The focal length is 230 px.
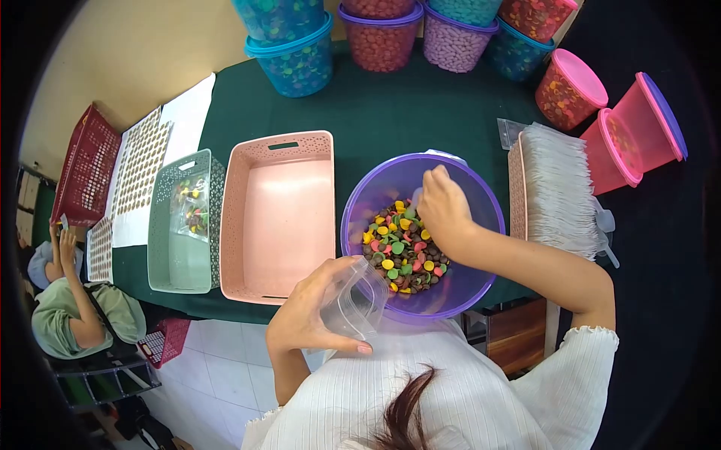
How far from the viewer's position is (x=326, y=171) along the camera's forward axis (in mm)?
474

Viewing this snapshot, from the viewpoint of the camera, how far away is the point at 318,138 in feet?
1.428

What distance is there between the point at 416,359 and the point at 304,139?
0.425 meters

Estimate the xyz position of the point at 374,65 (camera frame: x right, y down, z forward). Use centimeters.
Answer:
(2.2, -40.2, 51.1)

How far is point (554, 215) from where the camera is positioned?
1.103 ft

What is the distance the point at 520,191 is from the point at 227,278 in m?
0.614

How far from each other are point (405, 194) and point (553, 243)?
1.034 feet

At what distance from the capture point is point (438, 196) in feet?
0.838

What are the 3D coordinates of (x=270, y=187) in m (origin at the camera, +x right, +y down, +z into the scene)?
(-0.211, -0.067, 0.476)

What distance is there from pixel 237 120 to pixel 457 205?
0.595 m

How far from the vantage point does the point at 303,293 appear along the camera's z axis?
215 millimetres

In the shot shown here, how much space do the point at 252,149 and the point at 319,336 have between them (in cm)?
40.7

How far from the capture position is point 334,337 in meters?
0.205

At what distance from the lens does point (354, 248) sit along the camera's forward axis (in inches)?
15.04

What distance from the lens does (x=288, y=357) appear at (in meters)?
0.223

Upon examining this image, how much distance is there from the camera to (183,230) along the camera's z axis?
0.441m

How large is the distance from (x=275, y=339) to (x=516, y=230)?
0.467 meters

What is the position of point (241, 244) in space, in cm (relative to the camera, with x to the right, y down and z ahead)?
(-26.9, 5.7, 44.1)
